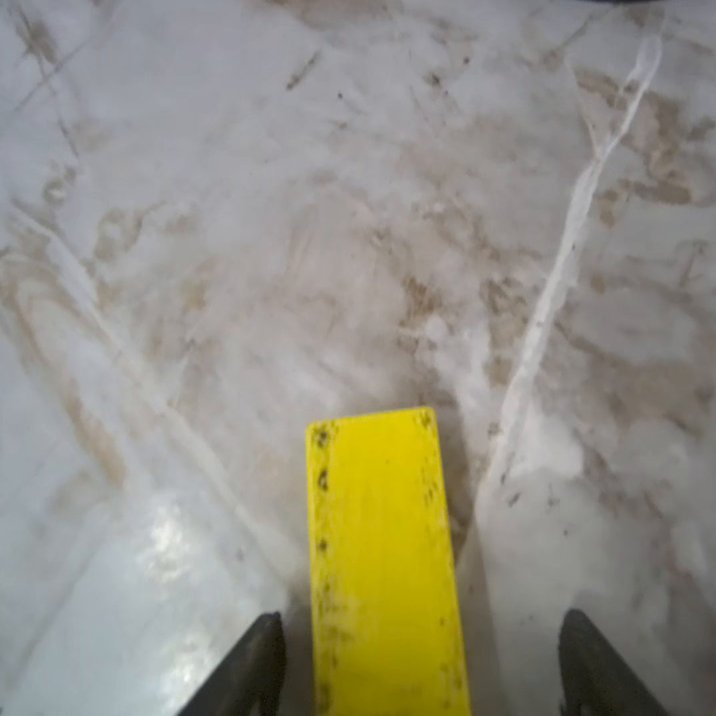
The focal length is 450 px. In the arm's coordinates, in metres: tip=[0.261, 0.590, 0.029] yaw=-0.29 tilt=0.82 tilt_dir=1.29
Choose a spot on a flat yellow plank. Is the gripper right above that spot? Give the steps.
Flat yellow plank: at (383, 575)
Going straight down, the gripper lands at: (425, 639)
Offset right in the image ~ -0.009 m
Offset up in the image ~ 0.012 m
Image right, in the arm's axes = (cos(yaw), sin(yaw)) = (cos(-0.29), sin(-0.29)) = (0.958, -0.286)
Image up, in the arm's axes = (-sin(yaw), cos(yaw)) = (0.286, 0.958)
Move = offset right * image right + offset up * image up = -0.009 * (0.958, -0.286) + 0.012 * (0.286, 0.958) = (-0.005, 0.014) m
Target = tip + move = (0.261, 0.590) + (-0.005, 0.014) = (0.256, 0.604) m
Distance to move = sqrt((-0.005)**2 + 0.014**2) = 0.015 m
Lined up (within 0.02 m)? 0.015 < 0.02, so yes
